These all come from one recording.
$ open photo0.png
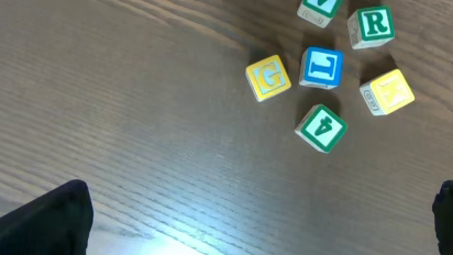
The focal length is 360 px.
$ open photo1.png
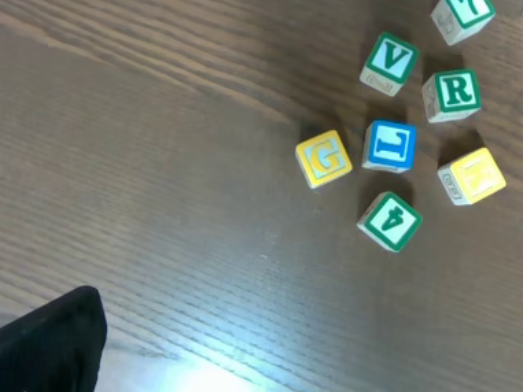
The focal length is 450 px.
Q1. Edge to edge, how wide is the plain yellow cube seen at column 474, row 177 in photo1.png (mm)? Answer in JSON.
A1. {"result_mm": 39}

